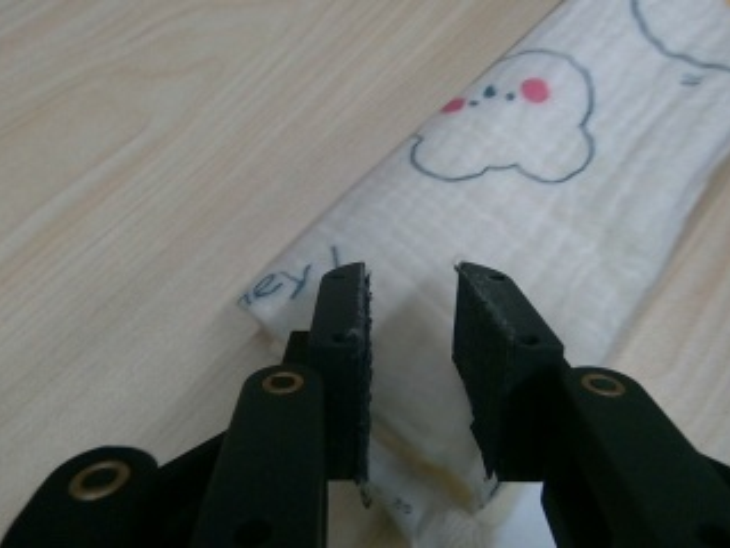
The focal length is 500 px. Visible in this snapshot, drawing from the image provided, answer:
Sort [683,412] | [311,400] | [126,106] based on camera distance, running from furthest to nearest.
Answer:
1. [126,106]
2. [683,412]
3. [311,400]

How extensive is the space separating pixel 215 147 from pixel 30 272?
6.2 cm

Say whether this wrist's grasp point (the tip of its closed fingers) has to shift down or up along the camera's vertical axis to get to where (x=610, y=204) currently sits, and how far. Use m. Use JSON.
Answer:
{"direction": "up", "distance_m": 0.027}

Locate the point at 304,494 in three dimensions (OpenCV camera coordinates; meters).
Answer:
(-0.006, 0.023, 0.051)

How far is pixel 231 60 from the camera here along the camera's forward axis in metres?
0.166

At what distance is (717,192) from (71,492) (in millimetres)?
186

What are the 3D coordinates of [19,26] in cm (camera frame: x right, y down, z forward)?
(-11.6, -8.3, 16.7)

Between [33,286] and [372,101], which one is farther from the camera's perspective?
[372,101]

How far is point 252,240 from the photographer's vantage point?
143 mm

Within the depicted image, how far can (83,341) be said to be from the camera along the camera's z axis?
13.0 cm

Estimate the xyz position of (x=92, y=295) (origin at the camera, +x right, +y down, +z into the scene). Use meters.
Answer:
(-0.074, 0.006, 0.134)

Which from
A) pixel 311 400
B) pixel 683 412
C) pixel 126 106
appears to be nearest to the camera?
pixel 311 400

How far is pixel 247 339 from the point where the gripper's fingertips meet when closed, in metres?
0.047

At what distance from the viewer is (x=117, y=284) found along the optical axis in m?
0.136

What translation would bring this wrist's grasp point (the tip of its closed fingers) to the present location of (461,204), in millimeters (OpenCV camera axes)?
(13, -25, 10)

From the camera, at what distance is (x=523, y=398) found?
75 mm

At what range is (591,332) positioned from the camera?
0.357 feet

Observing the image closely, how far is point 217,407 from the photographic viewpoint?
0.126 metres

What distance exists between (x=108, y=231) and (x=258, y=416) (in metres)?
0.103

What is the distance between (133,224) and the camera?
143 mm

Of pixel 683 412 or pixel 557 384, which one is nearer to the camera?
pixel 557 384

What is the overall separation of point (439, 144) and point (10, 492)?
0.460 ft

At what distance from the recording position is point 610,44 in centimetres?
15.8

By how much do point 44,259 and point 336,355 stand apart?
0.107 m

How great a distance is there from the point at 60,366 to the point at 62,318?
0.013m

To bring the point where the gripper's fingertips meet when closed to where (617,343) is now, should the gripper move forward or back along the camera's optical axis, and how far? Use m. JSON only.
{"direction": "forward", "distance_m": 0.021}

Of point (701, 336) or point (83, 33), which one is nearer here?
point (701, 336)
